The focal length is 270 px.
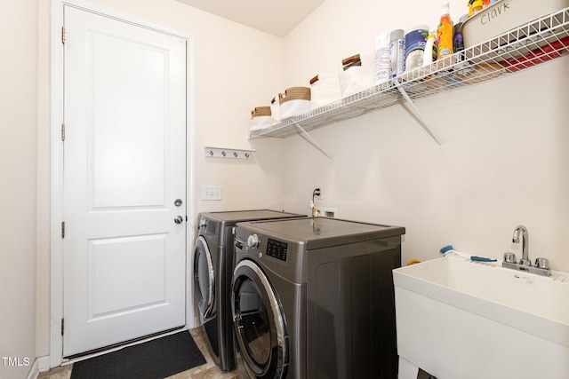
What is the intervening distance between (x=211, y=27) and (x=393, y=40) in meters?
1.73

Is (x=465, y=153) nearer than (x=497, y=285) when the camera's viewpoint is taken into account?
No

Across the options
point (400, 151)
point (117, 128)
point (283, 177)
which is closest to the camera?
point (400, 151)

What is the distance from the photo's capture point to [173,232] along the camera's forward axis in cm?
215

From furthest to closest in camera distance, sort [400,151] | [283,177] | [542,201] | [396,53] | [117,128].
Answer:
[283,177] > [117,128] > [400,151] > [396,53] > [542,201]

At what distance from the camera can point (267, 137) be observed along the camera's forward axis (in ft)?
8.57

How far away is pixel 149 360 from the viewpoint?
5.79 ft

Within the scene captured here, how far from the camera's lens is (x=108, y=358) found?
1802 millimetres

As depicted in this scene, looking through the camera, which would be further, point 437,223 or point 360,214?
point 360,214

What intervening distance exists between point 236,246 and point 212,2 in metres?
2.02

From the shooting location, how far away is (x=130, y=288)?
1.98 m

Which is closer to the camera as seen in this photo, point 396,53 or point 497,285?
point 497,285

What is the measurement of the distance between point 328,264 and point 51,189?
184cm

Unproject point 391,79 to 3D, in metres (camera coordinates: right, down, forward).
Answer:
(0.49, -0.51, 1.23)

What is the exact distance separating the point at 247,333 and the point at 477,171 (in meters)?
1.36

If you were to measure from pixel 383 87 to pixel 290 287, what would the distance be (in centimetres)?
102

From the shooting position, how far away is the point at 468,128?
126 centimetres

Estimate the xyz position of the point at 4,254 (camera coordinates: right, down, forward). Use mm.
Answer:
(-1295, 300, 1230)

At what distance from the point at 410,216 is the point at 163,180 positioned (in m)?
1.80

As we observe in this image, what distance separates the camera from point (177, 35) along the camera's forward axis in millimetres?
2180

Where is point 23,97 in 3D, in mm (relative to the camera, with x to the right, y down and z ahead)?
(-1456, -516, 1487)

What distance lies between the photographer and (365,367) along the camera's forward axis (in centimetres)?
117

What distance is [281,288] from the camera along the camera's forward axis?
1.04 m
